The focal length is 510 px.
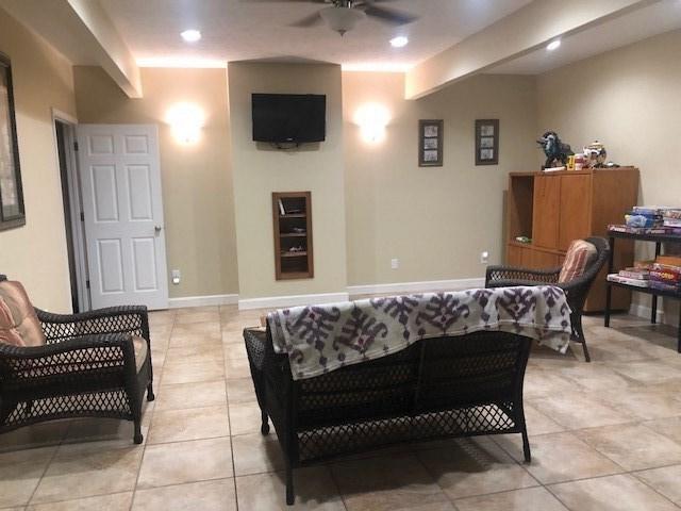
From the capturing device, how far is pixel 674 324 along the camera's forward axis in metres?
4.64

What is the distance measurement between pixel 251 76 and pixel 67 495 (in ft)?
14.0

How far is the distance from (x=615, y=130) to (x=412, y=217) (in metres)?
2.34

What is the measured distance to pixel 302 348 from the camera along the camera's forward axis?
6.42 feet

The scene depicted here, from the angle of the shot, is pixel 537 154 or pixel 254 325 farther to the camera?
pixel 537 154

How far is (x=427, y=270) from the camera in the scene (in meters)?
6.43

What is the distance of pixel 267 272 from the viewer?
565cm

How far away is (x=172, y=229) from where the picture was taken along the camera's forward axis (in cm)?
568

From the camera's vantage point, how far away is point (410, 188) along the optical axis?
6227 millimetres

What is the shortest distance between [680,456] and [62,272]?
466 centimetres

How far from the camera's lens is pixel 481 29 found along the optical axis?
169 inches

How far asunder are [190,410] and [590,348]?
3.07 m

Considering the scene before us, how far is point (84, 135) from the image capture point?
17.2ft

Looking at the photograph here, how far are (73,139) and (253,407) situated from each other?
3.69m

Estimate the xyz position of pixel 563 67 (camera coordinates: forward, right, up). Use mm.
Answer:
(5832, 2546, 2145)

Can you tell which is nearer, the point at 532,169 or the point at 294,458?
the point at 294,458

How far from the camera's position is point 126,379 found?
262 cm

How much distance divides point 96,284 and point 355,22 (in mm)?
3931

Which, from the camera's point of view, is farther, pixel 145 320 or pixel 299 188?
pixel 299 188

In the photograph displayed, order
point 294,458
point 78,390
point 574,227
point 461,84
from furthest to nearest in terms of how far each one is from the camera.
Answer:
point 461,84 > point 574,227 > point 78,390 > point 294,458

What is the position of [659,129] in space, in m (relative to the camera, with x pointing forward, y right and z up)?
(4.64, 2.90, 1.15)

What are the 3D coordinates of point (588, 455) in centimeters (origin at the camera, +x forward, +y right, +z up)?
(252, 123, -98)

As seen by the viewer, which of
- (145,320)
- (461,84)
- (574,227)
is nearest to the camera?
(145,320)
